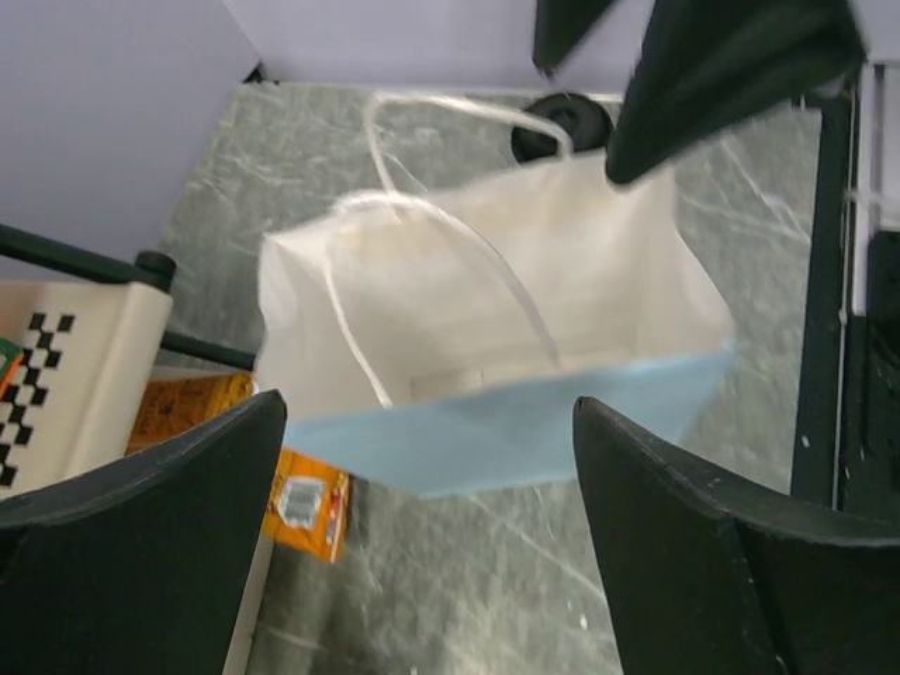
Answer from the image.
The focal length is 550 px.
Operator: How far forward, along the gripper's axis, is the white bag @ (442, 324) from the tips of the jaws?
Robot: Around 20.1 cm forward.
